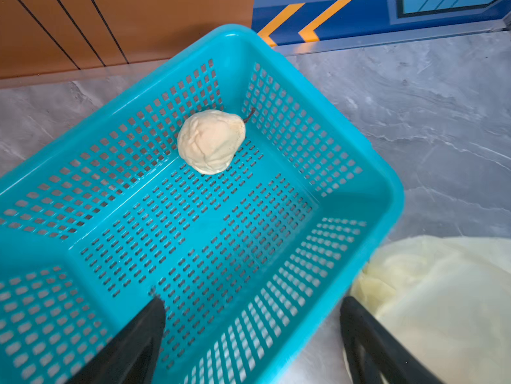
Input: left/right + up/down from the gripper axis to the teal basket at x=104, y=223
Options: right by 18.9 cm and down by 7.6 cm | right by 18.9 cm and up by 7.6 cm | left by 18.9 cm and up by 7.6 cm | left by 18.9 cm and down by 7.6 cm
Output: left by 18.9 cm and down by 7.6 cm
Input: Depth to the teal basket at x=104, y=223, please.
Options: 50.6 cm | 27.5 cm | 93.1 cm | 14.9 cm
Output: 27.5 cm
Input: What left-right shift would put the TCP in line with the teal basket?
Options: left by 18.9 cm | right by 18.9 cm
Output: left by 18.9 cm
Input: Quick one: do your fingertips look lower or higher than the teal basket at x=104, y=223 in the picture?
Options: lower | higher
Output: lower
